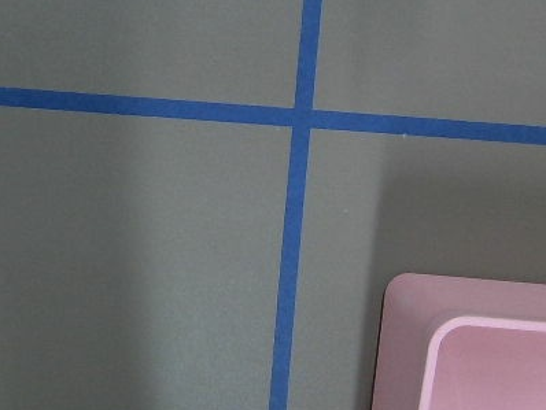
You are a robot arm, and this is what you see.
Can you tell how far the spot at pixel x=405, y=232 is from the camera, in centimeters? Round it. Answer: Estimated at 36 centimeters.
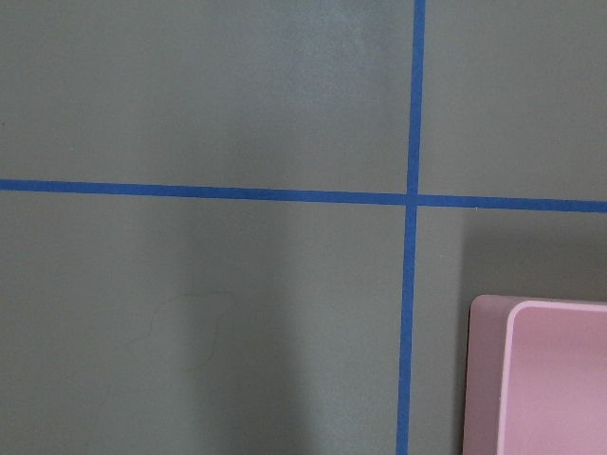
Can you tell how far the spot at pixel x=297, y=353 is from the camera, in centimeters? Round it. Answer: Estimated at 39 centimeters.
